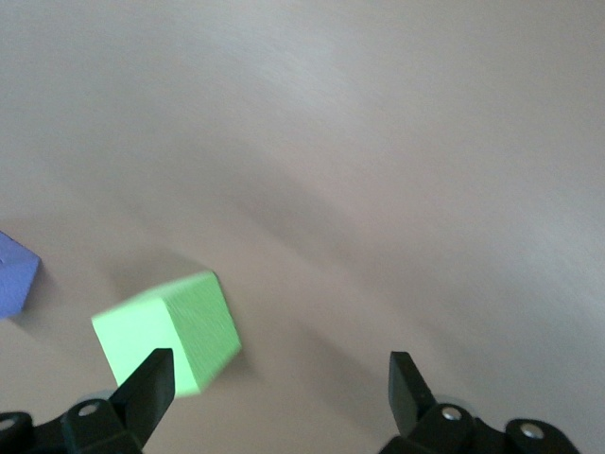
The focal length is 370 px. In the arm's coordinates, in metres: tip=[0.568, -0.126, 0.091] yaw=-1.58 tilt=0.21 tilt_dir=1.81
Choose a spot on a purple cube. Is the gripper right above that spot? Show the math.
Purple cube: pixel (13, 277)
Spot straight below the gripper: (318, 300)
Offset right in the image ~ -0.240 m
Offset up in the image ~ 0.013 m
Image right, in the arm's axes = (cos(yaw), sin(yaw)) = (cos(-1.58), sin(-1.58)) = (-0.009, -1.000)
Image up, in the arm's axes = (-sin(yaw), cos(yaw)) = (1.000, -0.009)
Move = offset right * image right + offset up * image up = -0.240 * (-0.009, -1.000) + 0.013 * (1.000, -0.009) = (0.015, 0.240) m
New position = tip + move = (0.568, -0.126) + (0.015, 0.240) = (0.583, 0.114) m
Distance to move = sqrt(0.015**2 + 0.240**2) = 0.240 m
Lined up (within 0.02 m)? 0.240 >= 0.02, so no
